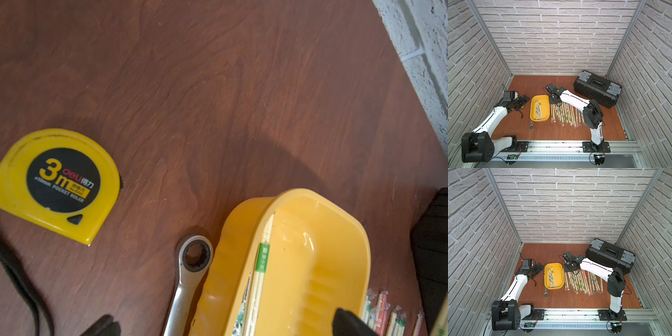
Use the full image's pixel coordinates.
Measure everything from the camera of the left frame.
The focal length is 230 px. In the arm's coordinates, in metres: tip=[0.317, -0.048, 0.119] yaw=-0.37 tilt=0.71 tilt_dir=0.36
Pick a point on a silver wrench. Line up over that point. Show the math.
Silver wrench: pixel (186, 291)
Where the gripper would land: (158, 252)
Error right in the picture ≈ 0.021 m
Error up in the picture ≈ -0.034 m
Picture right, in the arm's axes = (cos(yaw), sin(yaw)) = (cos(-0.37), sin(-0.37)) = (0.932, -0.362)
Picture up, in the arm's axes = (-sin(yaw), cos(yaw)) = (0.362, 0.932)
Move = error right · picture right + error up · picture up = 0.021 · (0.932, -0.362) + (-0.034) · (0.362, 0.932) = (0.007, -0.039) m
New position = tip + move = (0.317, -0.048) + (0.007, -0.039) = (0.324, -0.087) m
Length of the move = √(0.007² + (-0.039)²) = 0.040 m
Already lined up (within 0.02 m)? 0.040 ≥ 0.02, so no
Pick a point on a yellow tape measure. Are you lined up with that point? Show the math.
Yellow tape measure: pixel (48, 186)
Where the gripper would land: (158, 252)
Error right in the picture ≈ -0.067 m
Error up in the picture ≈ 0.051 m
Picture right, in the arm's axes = (cos(yaw), sin(yaw)) = (cos(-0.37), sin(-0.37)) = (0.932, -0.362)
Picture up, in the arm's axes = (-sin(yaw), cos(yaw)) = (0.362, 0.932)
Move = error right · picture right + error up · picture up = -0.067 · (0.932, -0.362) + 0.051 · (0.362, 0.932) = (-0.044, 0.072) m
New position = tip + move = (0.317, -0.048) + (-0.044, 0.072) = (0.273, 0.024) m
Length of the move = √((-0.044)² + 0.072²) = 0.084 m
Lined up (within 0.02 m)? 0.084 ≥ 0.02, so no
